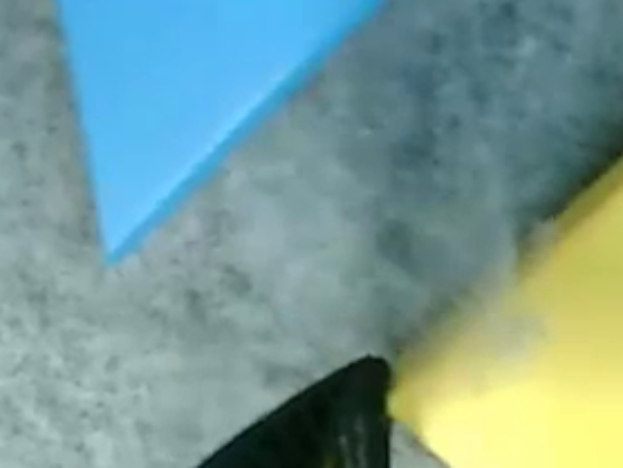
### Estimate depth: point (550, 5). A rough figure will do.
0.10 m

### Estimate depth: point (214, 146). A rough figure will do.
0.11 m

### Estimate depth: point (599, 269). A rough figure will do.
0.10 m

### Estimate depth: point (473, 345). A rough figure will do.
0.11 m

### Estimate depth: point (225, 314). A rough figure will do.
0.12 m

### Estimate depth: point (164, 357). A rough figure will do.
0.13 m

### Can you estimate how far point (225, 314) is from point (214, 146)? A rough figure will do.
0.03 m

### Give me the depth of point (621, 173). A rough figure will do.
0.10 m

